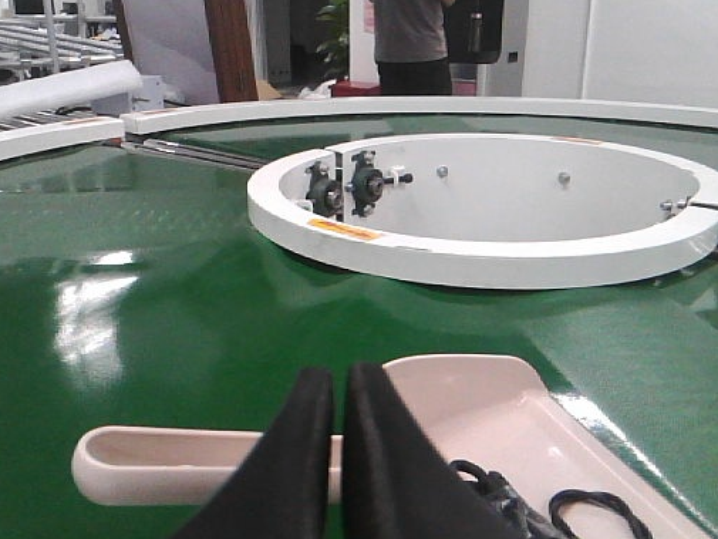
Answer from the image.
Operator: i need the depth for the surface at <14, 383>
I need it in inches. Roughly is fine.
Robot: Around 19 inches.
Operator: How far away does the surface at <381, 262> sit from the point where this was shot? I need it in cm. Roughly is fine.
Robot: Around 65 centimeters.
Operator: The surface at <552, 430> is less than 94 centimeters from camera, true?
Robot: Yes.
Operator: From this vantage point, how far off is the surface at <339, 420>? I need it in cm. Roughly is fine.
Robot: Around 11 centimeters.
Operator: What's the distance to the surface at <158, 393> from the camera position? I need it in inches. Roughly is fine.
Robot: Around 19 inches.
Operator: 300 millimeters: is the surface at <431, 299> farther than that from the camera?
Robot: Yes.
